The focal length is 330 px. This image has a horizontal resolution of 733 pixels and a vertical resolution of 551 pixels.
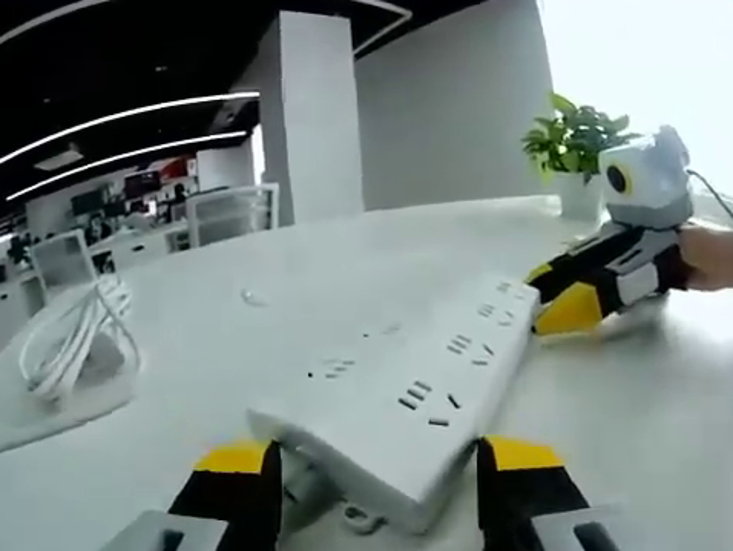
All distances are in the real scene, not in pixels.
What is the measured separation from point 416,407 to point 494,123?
108.80 inches

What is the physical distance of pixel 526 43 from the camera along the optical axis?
5.994 ft

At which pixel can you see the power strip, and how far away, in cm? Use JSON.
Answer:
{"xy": [420, 405], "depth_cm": 11.7}

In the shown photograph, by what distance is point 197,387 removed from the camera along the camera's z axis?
7.27 inches

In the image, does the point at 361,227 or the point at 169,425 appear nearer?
the point at 169,425

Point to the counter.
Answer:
[693, 413]

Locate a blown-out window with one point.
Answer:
(666, 52)

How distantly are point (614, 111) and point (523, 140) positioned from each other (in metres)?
1.490

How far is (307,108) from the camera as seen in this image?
285.3 cm

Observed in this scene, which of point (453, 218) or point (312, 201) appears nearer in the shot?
point (453, 218)

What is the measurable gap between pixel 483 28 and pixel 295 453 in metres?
3.103

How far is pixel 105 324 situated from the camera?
212 millimetres

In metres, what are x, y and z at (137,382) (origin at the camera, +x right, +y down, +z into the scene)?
(-0.172, 0.077, 0.188)

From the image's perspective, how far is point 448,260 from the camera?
414 millimetres

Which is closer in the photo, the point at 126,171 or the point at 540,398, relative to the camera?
the point at 540,398

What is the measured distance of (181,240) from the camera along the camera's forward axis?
2159mm

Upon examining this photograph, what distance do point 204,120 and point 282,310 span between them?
5.901 metres

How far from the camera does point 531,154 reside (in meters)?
0.904

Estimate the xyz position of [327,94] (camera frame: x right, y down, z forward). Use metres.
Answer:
(-0.403, -1.854, 2.933)

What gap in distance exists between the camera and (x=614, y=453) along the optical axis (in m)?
0.098
